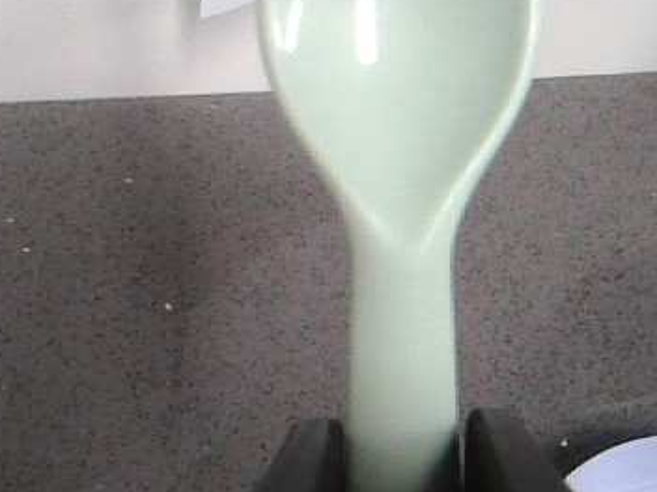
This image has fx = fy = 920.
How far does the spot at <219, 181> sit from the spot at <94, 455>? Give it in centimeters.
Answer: The distance is about 17.2 cm.
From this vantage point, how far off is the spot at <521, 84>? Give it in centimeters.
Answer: Estimated at 13.0 cm.
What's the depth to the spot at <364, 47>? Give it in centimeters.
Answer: Approximately 13.1 cm.
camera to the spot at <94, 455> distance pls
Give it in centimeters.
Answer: Close to 42.3 cm.
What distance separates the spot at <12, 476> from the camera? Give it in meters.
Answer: The depth is 0.414 m.
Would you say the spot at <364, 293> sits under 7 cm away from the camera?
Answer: Nope.
